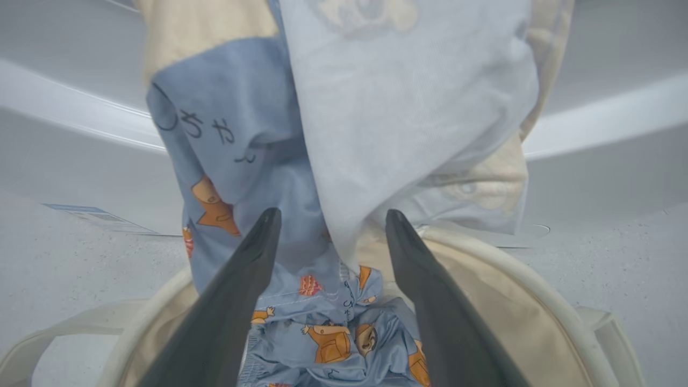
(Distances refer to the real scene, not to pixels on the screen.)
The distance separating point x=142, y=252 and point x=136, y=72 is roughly 364 millimetres.
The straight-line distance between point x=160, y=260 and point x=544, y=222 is 489 millimetres.
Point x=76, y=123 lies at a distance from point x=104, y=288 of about 344 millimetres.
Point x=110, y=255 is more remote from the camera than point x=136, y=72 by 262 millimetres.
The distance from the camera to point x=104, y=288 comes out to 374 millimetres.
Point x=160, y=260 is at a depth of 393 millimetres.
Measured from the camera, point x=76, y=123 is 150 millimetres away.
